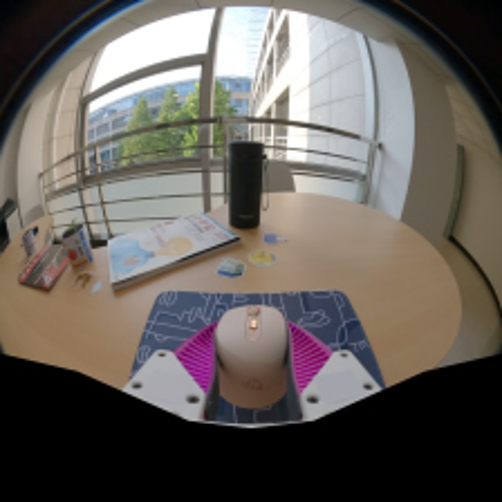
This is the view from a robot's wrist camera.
Give me the width of the dark cylinder, please.
(1) 253 mm
(2) 469 mm
(3) 73 mm
(4) 136 mm
Answer: (3) 73 mm
Report the depth value at the book at (137, 254).
(1) 361 mm
(2) 599 mm
(3) 1649 mm
(4) 994 mm
Answer: (1) 361 mm
